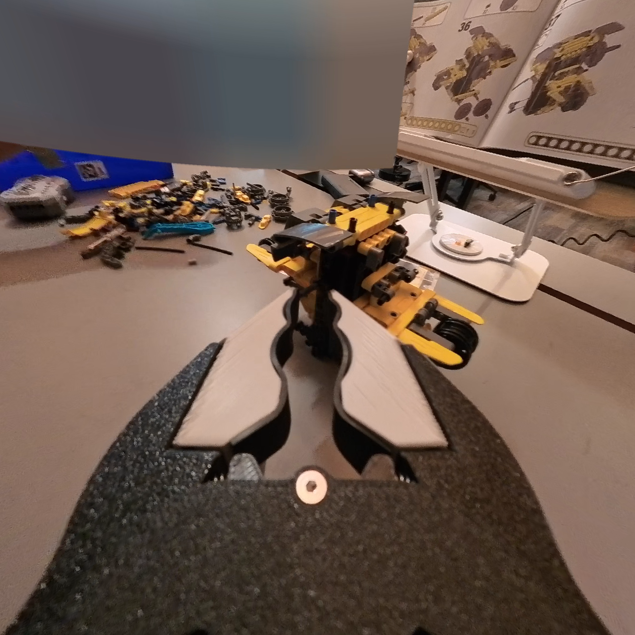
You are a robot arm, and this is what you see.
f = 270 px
Looking at the black tyre at (456,334) and the blue bin at (103,172), the camera sits closer to the black tyre.
The real-world distance between the white stand at (481,268) and the grey table at (103,343) is approximately 0.455 m.
Measured from the camera, the white stand at (481,268) is 0.375 m away.
The open instruction booklet at (515,68) lies at roughly 0.247 m from the camera.
Behind the point at (137,550), at a greater camera distance, sits the point at (13,184), by 0.381 m.
